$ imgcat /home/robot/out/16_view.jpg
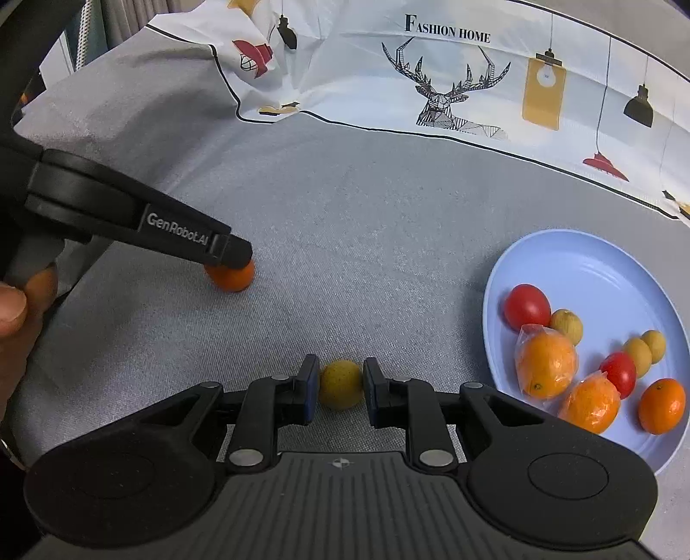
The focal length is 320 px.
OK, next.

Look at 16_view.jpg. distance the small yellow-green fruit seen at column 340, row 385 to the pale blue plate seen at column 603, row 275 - 0.24 m.
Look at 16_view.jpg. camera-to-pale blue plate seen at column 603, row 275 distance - 0.21 m.
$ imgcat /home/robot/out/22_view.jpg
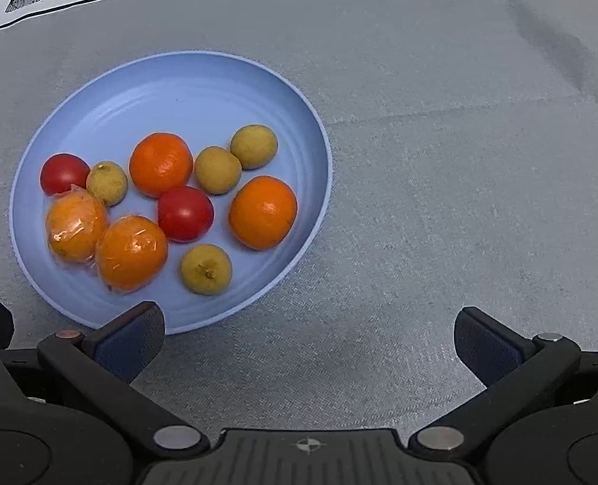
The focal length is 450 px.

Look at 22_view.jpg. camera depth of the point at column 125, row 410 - 0.07 m.
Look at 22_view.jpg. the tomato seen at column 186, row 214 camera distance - 0.24 m.
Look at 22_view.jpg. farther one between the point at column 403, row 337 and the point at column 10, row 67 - The point at column 10, row 67.
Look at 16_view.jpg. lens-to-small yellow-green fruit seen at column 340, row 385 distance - 0.14 m.
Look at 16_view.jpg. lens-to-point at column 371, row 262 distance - 0.24 m.
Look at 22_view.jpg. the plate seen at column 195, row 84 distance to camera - 0.29 m.
